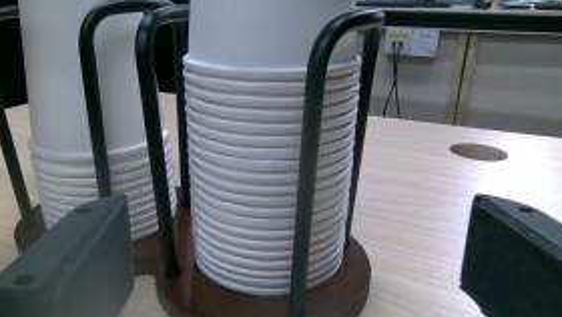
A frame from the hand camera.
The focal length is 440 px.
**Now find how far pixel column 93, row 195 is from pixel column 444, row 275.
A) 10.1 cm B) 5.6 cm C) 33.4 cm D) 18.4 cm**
D

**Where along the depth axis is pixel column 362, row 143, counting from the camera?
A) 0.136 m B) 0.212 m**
B

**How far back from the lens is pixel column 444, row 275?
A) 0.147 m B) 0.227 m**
B

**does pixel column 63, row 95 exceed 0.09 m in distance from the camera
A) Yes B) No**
A

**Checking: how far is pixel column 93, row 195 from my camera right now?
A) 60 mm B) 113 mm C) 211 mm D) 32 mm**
C

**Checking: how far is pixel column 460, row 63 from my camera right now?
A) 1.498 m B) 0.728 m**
A

